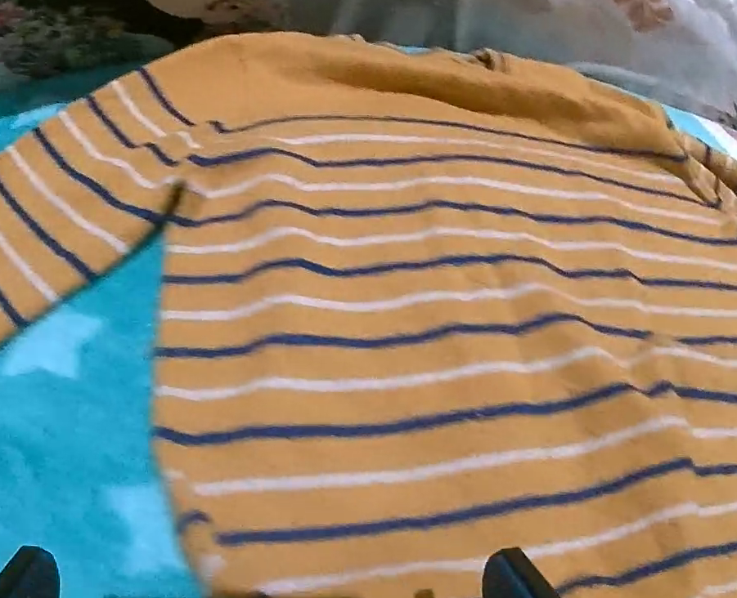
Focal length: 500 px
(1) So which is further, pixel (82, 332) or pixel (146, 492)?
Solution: pixel (82, 332)
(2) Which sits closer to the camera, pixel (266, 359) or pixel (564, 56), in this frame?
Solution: pixel (266, 359)
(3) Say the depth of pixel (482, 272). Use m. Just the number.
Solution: 0.247
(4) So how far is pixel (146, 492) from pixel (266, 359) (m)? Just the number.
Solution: 0.075
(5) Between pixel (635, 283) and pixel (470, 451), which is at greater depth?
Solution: pixel (635, 283)
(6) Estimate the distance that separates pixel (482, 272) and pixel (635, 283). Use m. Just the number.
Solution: 0.102
